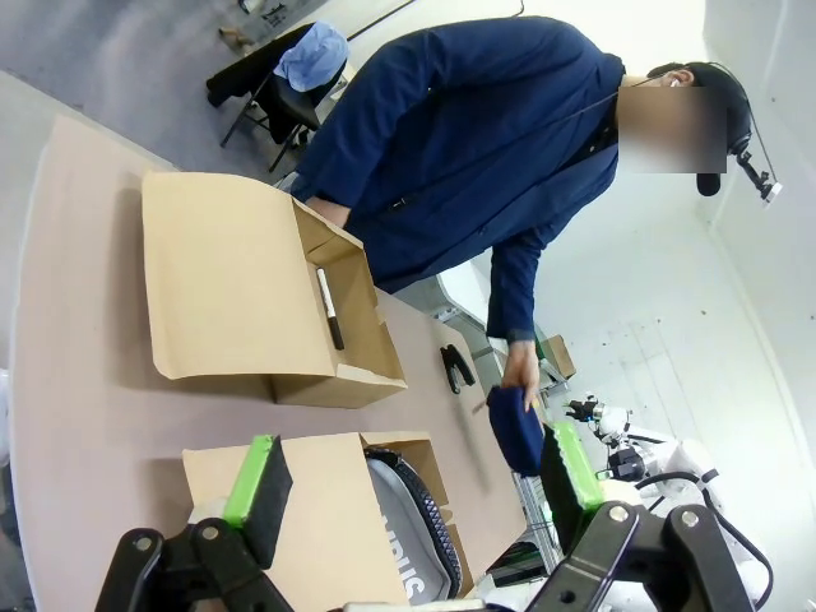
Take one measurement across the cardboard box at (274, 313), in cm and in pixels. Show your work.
True span ≈ 23.5 cm
Edge pixels: (274, 188), (274, 386)
Apparent span = 386 - 188 = 198 px
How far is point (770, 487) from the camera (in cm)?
239.8
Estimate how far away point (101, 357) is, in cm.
32.4
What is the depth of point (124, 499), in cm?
28.9
